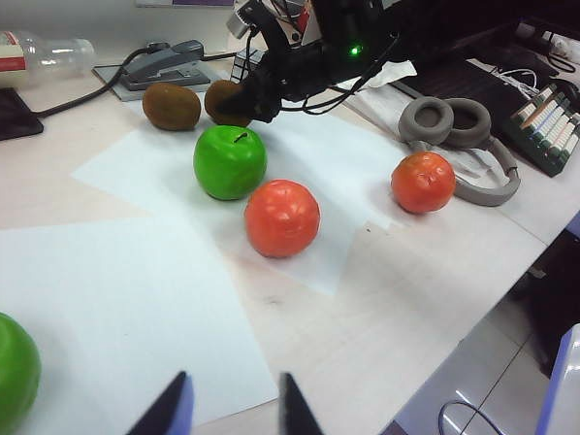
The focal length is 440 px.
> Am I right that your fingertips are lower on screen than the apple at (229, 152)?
Yep.
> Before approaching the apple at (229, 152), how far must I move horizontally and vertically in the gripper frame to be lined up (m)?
Shift 0.044 m left and 0.094 m down.
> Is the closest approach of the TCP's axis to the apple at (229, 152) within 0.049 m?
nope
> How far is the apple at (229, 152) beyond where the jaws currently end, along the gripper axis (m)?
About 0.354 m, forward only.
